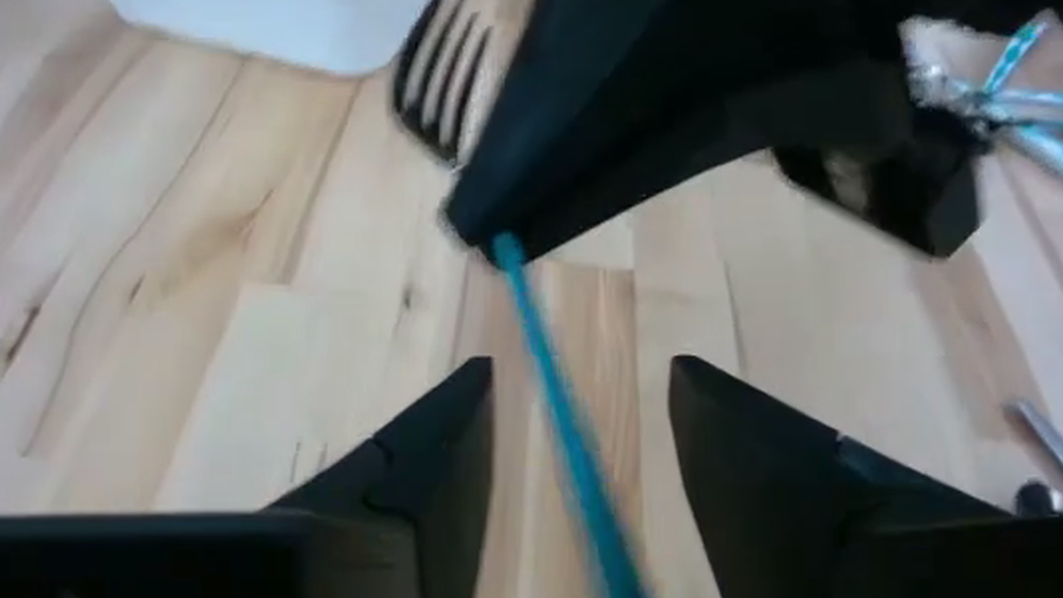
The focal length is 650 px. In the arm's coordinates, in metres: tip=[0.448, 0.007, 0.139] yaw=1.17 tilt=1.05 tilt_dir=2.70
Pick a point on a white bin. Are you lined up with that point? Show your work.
White bin: pixel (326, 18)
Where the gripper would land if lowered vertically: (525, 596)
Error right in the image ≈ -0.112 m
Error up in the image ≈ 0.270 m
Image right, in the arm's axes = (cos(yaw), sin(yaw)) = (cos(1.17), sin(1.17)) = (0.390, 0.921)
Image up, in the arm's axes = (-sin(yaw), cos(yaw)) = (-0.921, 0.390)
Move = error right · image right + error up · image up = -0.112 · (0.390, 0.921) + 0.270 · (-0.921, 0.390) = (-0.292, 0.002) m
New position = tip + move = (0.448, 0.007) + (-0.292, 0.002) = (0.156, 0.009) m
Distance to move = √((-0.292)² + 0.002²) = 0.292 m
Lined up (within 0.02 m)? 0.292 ≥ 0.02, so no
